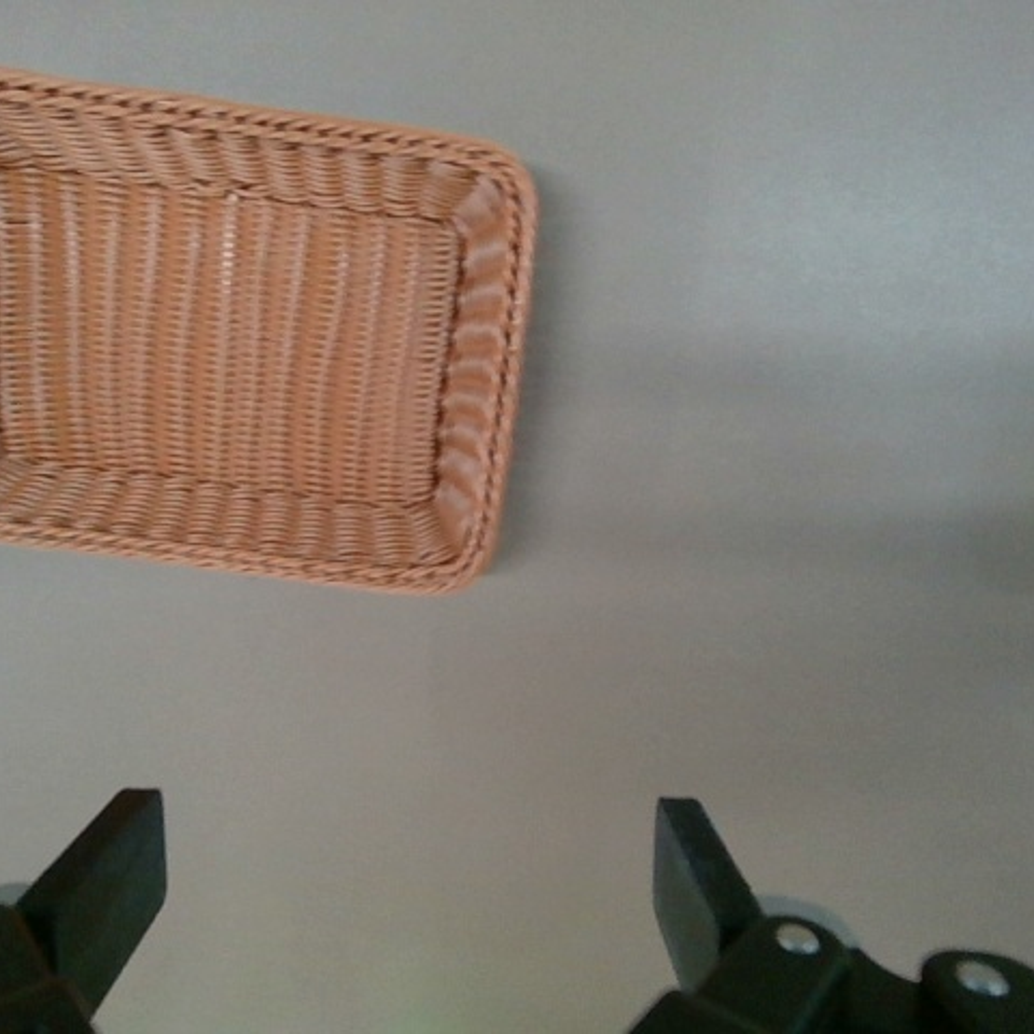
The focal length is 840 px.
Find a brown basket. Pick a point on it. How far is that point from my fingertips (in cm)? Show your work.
Where the fingertips would meet: at (411, 841), depth ~ 16.4 cm
Brown basket: at (201, 332), depth ~ 50.0 cm
Ahead = object depth - fingertip depth = 50.0 - 16.4 = 33.6 cm
Right of the fingertips ~ -14.7 cm
Down from the fingertips ~ -17.8 cm
Distance = sqrt(ahead**2 + right**2 + down**2) = sqrt(33.6**2 + (-14.7)**2 + (-17.8)**2) = 40.8 cm
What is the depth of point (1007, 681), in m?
0.563
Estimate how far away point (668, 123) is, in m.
0.475
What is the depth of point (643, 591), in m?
0.543
